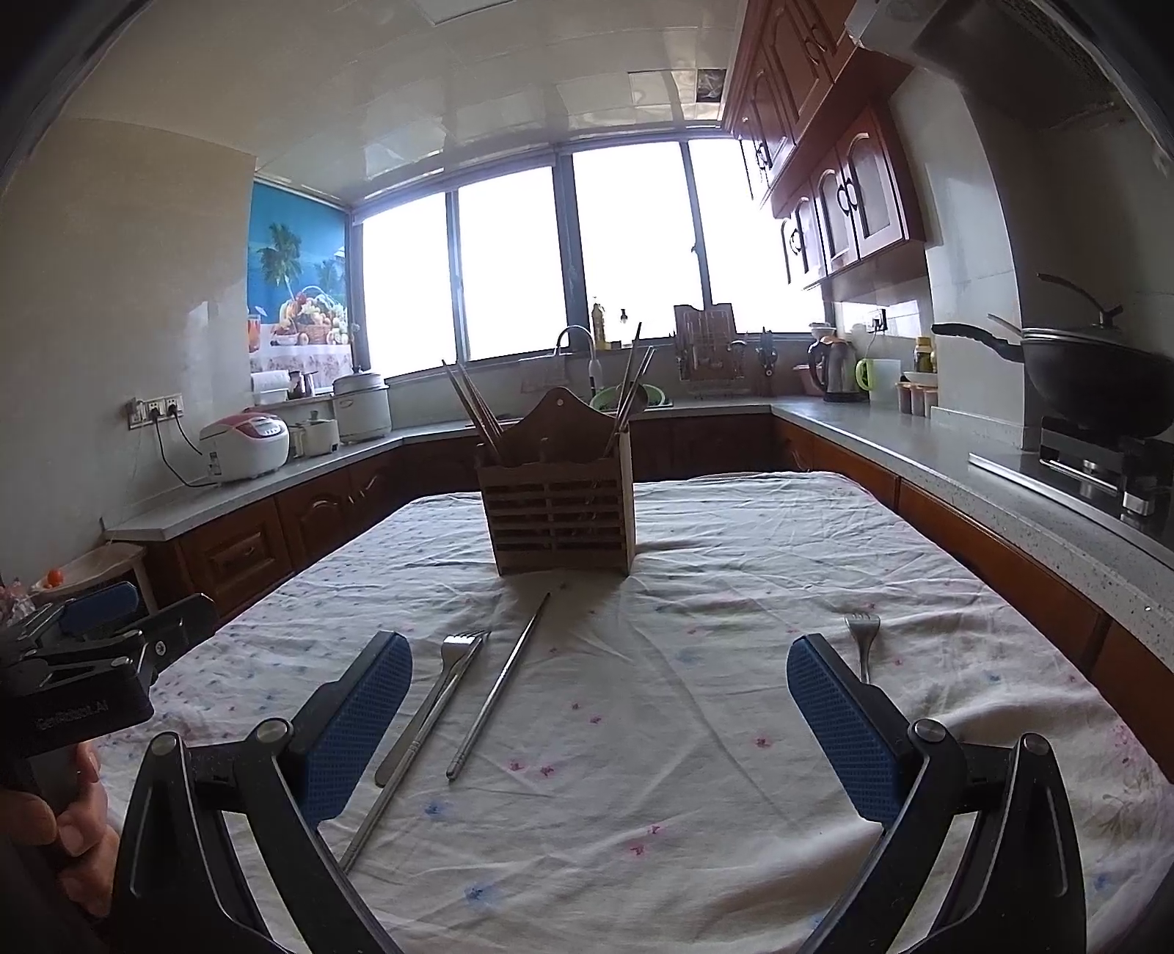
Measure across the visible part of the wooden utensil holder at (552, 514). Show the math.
True size ≈ 15.0 cm
Edge pixels: (489, 530), (632, 501)
Size in the image = √((632 - 489)² + (530 - 501)²) = 146 px
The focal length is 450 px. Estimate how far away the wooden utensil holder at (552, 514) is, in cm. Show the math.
Distance = focal length × true size / size in the image = 450 × 15.0 / 146 = 46.2 cm
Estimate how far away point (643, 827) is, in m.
0.168
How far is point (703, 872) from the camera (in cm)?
13.9
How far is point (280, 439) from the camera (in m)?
1.217
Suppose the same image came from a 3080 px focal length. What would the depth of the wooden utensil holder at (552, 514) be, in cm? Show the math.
Distance = focal length × true size / size in the image = 3080 × 15.0 / 146 = 316.4 cm
